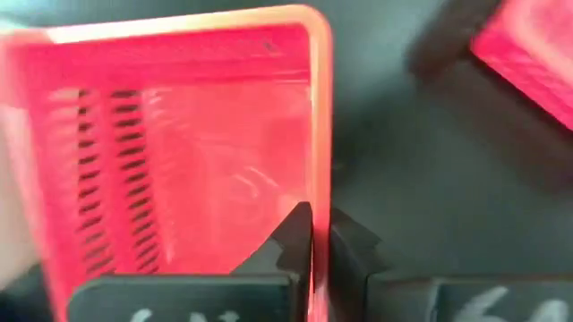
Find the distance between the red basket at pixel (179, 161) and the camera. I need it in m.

0.161 m

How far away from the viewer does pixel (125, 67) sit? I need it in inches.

5.0 in

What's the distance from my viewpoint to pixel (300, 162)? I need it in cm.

15.0 cm

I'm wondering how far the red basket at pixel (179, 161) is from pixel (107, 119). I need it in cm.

4.0 cm

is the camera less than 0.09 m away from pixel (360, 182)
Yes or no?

no

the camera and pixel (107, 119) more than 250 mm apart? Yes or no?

no

